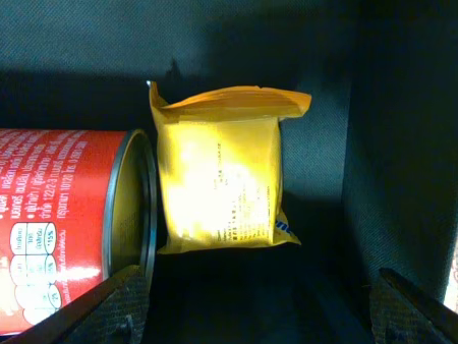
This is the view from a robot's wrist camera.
- Going 20 mm along the direction the fingers point: short of the yellow packet seen at column 219, row 141 still?
(1) No (2) Yes
- 2
- Work out how the tool tip must move in its own frame to touch the can seen at column 43, row 201.
(1) right 54 mm, up 27 mm, forward 2 mm (2) right 54 mm, down 27 mm, forward 2 mm (3) left 54 mm, down 27 mm, forward 2 mm (4) left 54 mm, up 27 mm, forward 2 mm
- 4
- Where does the yellow packet seen at column 219, row 141 sit laterally compared with the fingertips?
- Left 13 mm
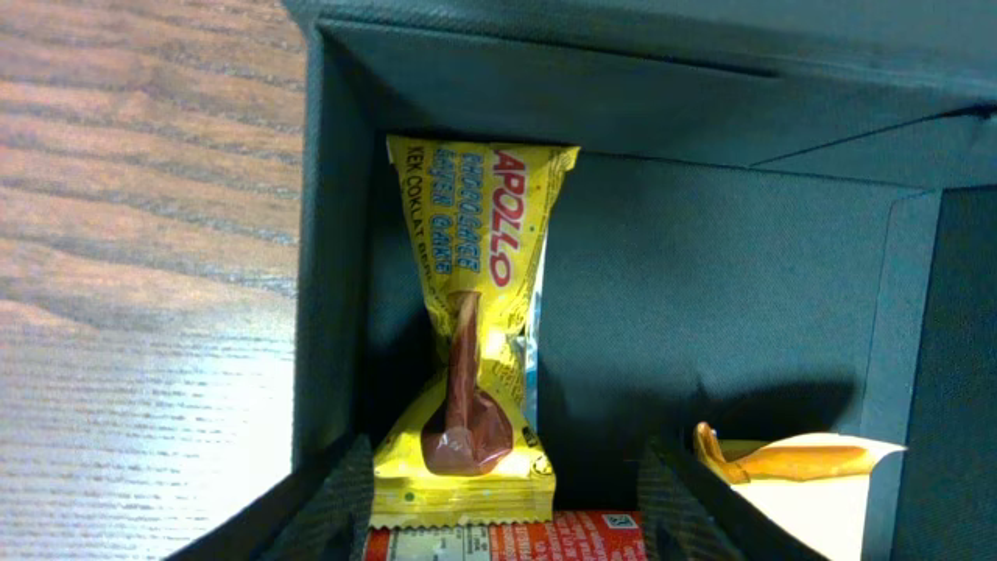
- Going 100 mm along the direction the fingers point: short of the box seen at column 770, row 281 still?
(1) Yes (2) No
- 2
- Work out how the tool tip must move in its own frame to touch the yellow packet seen at column 461, row 466.
(1) left 9 mm, up 23 mm, forward 21 mm (2) left 9 mm, down 23 mm, forward 21 mm
- 2
- Where does the box seen at column 770, row 281 sit laterally compared with the fingertips?
(1) left 91 mm (2) right 91 mm
- 2
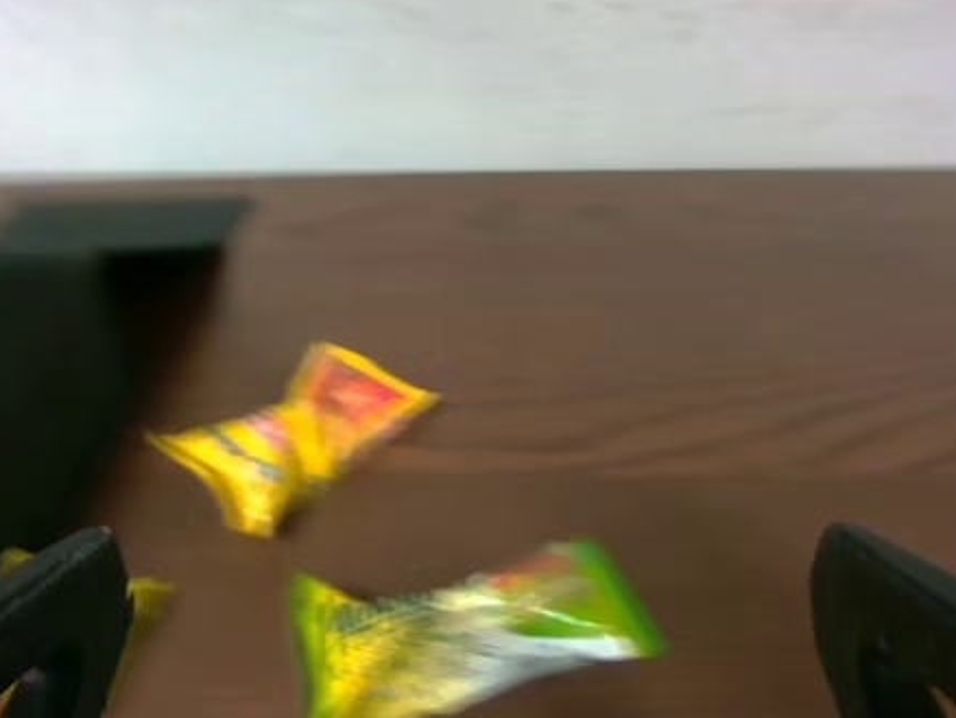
- Going 60 mm along the direction the fingers point: short of the green packet seen at column 417, row 653 still?
(1) No (2) Yes
- 2
- Where does the green packet seen at column 417, row 653 sit laterally compared with the fingertips?
- Left 14 mm
